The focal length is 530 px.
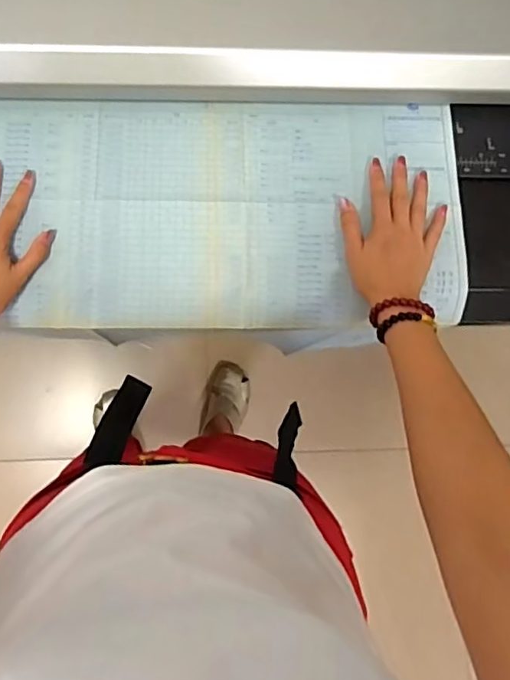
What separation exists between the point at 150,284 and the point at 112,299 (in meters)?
0.05

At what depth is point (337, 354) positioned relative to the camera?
1.43 metres

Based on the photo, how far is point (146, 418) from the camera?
1.52 m

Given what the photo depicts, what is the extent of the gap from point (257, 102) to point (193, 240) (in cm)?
18.9

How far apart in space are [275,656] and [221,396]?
3.998ft

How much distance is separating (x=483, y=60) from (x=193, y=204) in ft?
1.25

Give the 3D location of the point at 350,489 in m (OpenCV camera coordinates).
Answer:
(0.211, 0.319, 1.430)

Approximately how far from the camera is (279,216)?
0.61 metres

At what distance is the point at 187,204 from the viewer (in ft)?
1.95

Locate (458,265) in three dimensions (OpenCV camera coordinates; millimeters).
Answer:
(229, -98, 643)

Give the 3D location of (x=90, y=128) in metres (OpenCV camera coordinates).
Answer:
(-0.196, -0.255, 0.575)

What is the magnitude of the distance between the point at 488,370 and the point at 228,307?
1622 mm

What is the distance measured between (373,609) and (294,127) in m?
1.12

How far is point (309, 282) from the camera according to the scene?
0.62 m

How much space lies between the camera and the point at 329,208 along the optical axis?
0.62m

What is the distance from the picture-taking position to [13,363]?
4.731ft

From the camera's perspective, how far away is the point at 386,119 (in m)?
0.63

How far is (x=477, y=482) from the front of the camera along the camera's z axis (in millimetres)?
444
